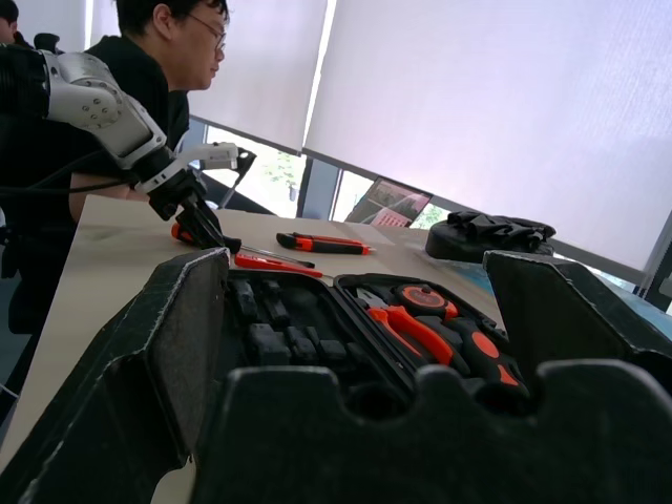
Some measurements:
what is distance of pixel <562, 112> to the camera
Approximately 0.927 meters.
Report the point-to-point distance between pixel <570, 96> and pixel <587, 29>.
Approximately 0.135 meters.
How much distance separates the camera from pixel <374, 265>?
Approximately 0.600 meters.
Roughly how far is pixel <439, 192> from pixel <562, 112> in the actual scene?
Approximately 0.374 meters.
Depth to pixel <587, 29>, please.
Approximately 0.883 meters.
